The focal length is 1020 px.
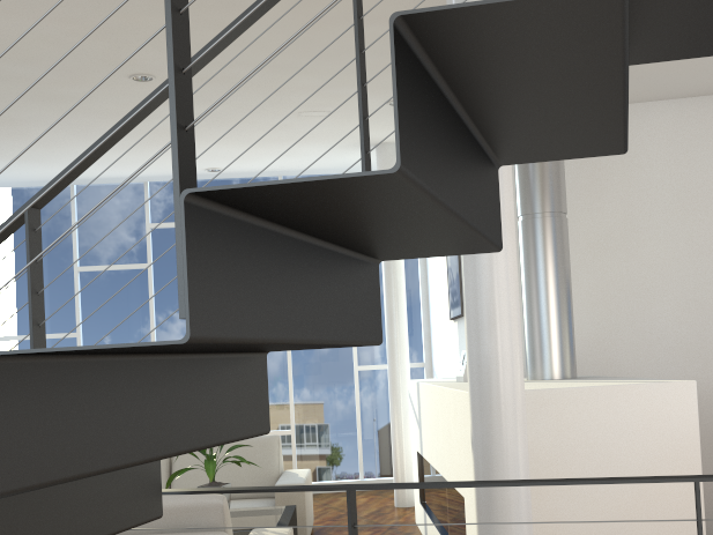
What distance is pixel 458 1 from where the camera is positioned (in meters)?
2.73

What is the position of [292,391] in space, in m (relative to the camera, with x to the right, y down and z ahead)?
(-0.48, 0.93, 7.69)

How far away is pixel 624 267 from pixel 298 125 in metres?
2.19

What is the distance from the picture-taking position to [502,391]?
103 inches

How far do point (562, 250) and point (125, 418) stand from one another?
3203 mm

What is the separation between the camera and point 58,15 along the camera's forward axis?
4179 mm

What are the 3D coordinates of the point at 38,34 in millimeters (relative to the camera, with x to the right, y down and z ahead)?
(-1326, -972, 4390)

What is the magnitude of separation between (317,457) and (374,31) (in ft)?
13.1

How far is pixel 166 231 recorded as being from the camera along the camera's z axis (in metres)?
7.81

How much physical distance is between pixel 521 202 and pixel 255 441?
7.72 feet

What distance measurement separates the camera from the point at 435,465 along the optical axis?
4.66 m

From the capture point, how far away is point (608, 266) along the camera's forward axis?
17.0 ft

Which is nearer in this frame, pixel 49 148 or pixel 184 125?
pixel 184 125

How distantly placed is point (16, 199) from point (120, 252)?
2.85ft

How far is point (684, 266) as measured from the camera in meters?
5.08

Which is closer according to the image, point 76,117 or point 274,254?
point 274,254

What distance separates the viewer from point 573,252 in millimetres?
5226

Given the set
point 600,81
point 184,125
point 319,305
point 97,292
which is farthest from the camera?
point 97,292

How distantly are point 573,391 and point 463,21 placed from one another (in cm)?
238

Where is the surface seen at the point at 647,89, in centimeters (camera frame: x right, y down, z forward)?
(140, -86, 495)

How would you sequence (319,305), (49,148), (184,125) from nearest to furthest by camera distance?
1. (184,125)
2. (319,305)
3. (49,148)

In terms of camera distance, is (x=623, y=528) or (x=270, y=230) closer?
(x=270, y=230)

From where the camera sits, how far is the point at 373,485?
2.08 m
